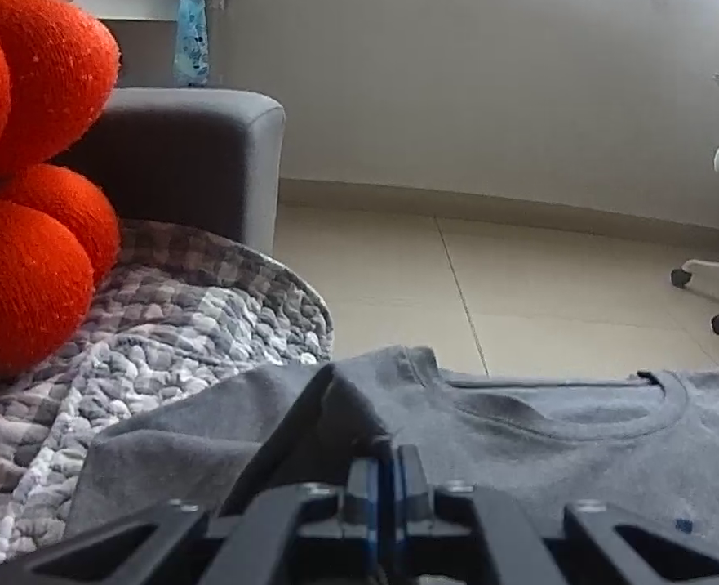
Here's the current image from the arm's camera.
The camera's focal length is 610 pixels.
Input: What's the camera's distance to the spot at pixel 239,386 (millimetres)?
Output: It's roughly 321mm from the lens.
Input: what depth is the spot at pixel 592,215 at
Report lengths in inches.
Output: 83.7in, roughly.
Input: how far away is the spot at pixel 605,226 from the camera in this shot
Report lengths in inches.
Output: About 83.8in from the camera.
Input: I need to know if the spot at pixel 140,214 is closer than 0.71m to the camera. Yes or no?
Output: Yes.
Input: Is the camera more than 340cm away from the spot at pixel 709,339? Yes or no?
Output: No.
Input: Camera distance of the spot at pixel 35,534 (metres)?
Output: The spot at pixel 35,534 sits about 0.211m away.
